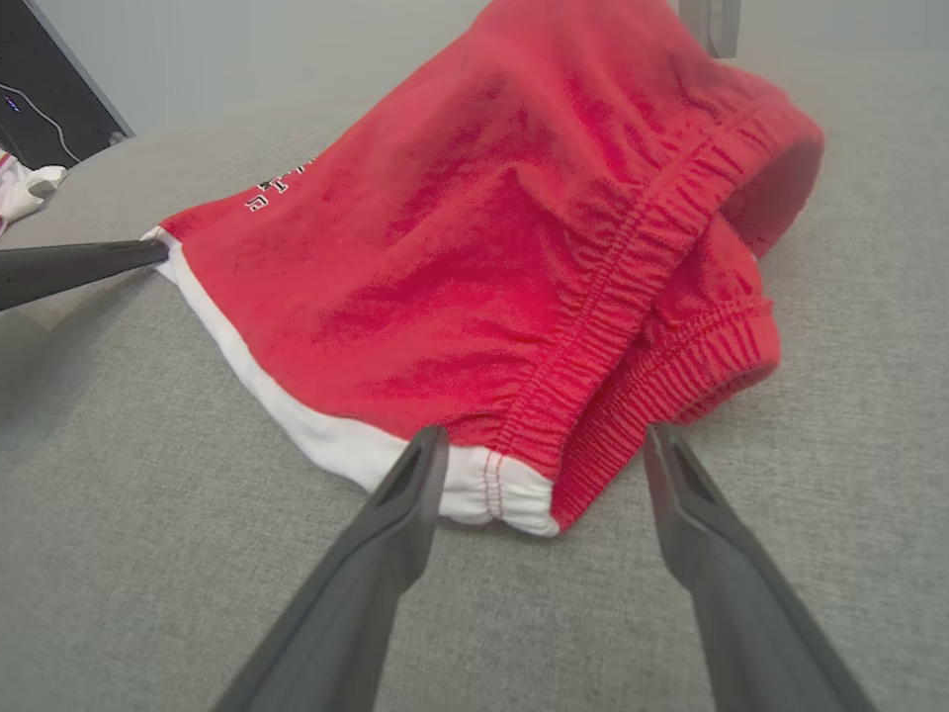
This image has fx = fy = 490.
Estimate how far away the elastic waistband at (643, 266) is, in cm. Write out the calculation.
Actual size ≈ 12.1 cm
Endpoints: (492, 448), (785, 97)
Apparent size = √((785 − 492)² + (448 − 97)²) = 457 px
Distance = focal length × actual size / apparent size = 490 × 12.1 / 457 = 13.0 cm
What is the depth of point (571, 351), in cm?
12.6
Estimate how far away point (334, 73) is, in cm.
69.2
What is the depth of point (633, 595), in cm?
12.5
